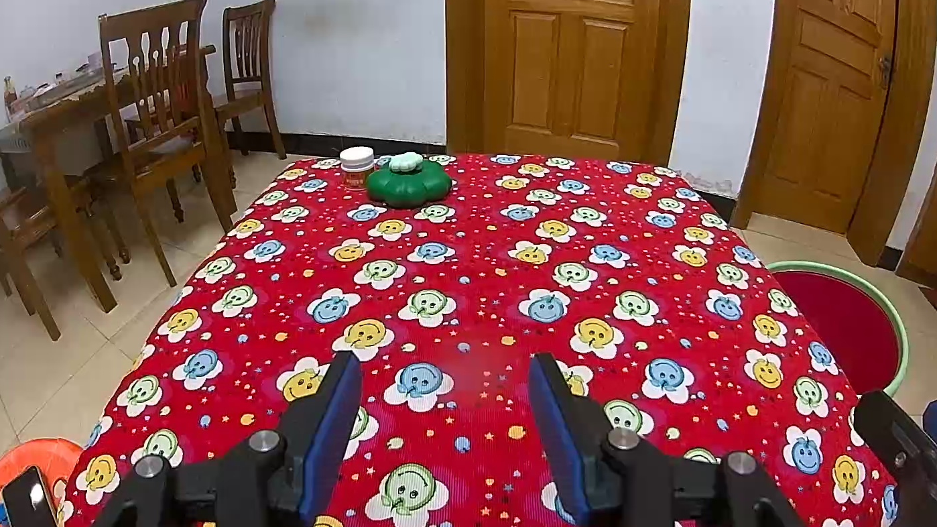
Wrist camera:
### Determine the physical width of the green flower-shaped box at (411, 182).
Something like 9 centimeters.

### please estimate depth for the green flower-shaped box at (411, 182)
Roughly 44 centimeters.

